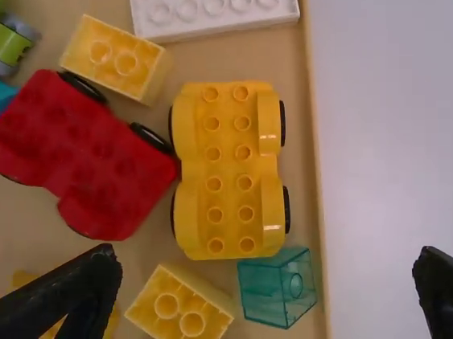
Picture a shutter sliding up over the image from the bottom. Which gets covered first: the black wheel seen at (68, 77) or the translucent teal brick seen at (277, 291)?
the translucent teal brick
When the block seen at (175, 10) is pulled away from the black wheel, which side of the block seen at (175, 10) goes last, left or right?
left
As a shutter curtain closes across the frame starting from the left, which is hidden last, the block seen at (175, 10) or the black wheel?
the block
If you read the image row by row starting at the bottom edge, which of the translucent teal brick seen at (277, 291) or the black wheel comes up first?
the translucent teal brick
